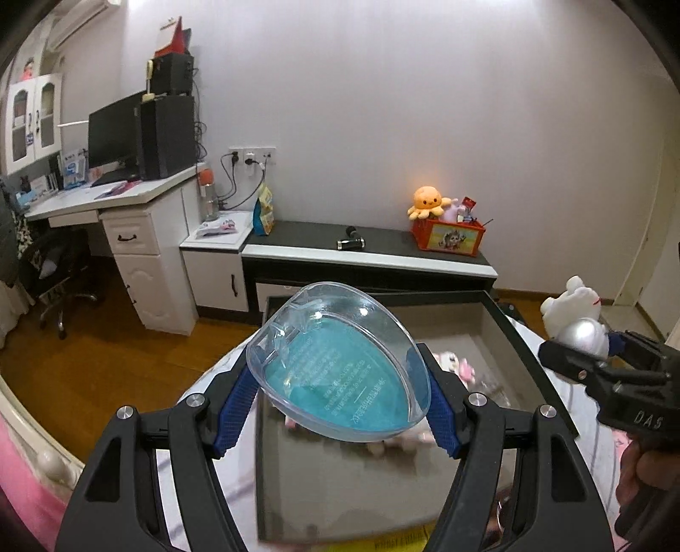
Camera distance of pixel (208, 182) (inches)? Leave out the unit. 43.2
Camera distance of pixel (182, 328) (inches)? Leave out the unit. 43.6
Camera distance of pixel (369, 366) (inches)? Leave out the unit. 3.5
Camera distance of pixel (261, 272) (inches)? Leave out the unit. 43.3
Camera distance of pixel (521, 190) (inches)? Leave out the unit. 46.4
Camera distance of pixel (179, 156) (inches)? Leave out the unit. 36.8
